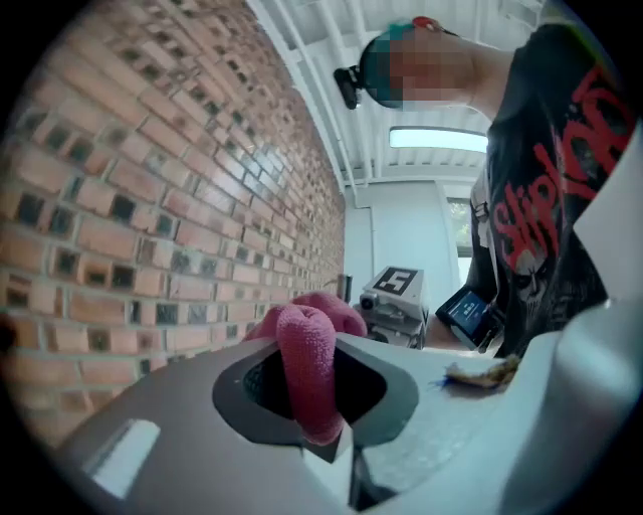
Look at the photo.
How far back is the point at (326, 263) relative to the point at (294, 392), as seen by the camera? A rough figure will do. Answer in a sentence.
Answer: Seen from the camera, the point at (326, 263) lies further off than the point at (294, 392) by about 118 centimetres.
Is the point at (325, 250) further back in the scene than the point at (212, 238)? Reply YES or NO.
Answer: YES
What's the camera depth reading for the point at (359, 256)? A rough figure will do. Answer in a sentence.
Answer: Judging by eye, the point at (359, 256) is 180 centimetres from the camera.
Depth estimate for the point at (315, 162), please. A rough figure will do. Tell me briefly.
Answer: The depth at the point at (315, 162) is 102 centimetres.
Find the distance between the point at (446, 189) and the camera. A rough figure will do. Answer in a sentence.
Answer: In this image, the depth of the point at (446, 189) is roughly 153 centimetres.
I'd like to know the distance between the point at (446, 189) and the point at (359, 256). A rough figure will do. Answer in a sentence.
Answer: Between the point at (446, 189) and the point at (359, 256), the distance is 146 centimetres.
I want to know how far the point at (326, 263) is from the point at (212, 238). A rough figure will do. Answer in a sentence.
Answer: distance from the point at (326, 263) to the point at (212, 238) is roughly 96 centimetres
